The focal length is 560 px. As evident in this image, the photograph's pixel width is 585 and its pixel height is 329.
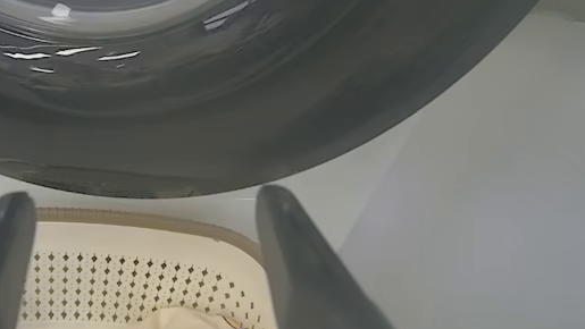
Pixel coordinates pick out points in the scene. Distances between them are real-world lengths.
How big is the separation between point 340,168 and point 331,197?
36 mm

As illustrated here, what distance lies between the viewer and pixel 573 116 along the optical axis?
3.213 feet

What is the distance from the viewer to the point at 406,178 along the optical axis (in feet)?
2.499

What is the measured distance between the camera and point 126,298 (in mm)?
482

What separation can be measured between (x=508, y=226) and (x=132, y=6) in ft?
1.868

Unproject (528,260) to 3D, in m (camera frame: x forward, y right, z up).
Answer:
(0.720, 0.259, -0.105)

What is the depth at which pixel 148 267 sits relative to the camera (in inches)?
18.48

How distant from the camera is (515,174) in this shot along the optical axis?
2.731ft

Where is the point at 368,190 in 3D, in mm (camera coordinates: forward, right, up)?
(504, 61, -21)

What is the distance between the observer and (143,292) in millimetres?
483

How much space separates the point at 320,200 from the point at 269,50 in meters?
0.200

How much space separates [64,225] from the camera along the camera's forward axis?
42.6 centimetres

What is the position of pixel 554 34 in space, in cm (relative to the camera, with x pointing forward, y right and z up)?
(118.7, 49.3, 25.3)

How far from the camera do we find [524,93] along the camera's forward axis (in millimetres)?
996

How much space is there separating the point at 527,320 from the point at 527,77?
0.506m

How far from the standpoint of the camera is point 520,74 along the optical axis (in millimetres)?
1038

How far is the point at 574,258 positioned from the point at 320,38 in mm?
548
